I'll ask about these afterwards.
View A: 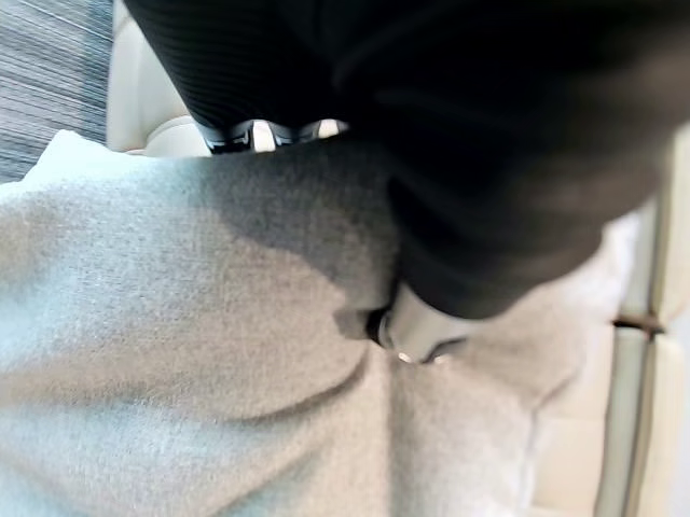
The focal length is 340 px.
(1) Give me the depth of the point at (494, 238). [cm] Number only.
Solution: 6.2
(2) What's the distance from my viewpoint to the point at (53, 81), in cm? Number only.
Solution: 51.8
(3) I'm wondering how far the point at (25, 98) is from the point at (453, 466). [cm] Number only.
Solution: 72.5
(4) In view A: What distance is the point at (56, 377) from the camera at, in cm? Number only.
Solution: 9.2
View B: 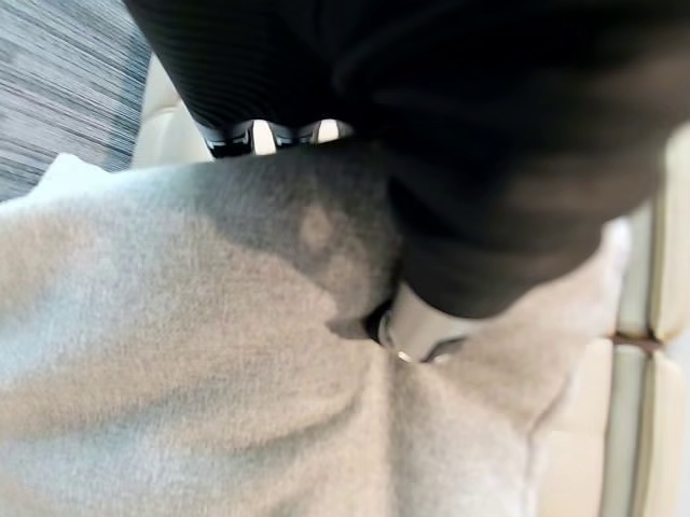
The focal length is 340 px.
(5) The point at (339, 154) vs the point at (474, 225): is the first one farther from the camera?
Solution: yep
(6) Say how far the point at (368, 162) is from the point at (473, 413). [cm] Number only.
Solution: 8.7
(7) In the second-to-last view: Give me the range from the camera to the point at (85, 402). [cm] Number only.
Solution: 9.4
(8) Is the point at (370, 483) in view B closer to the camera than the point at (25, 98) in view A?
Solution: yep
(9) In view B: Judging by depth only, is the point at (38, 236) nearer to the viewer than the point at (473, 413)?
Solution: yep
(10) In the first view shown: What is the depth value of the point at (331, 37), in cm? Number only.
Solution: 5.8
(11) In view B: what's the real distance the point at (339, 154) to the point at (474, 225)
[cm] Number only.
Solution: 5.4
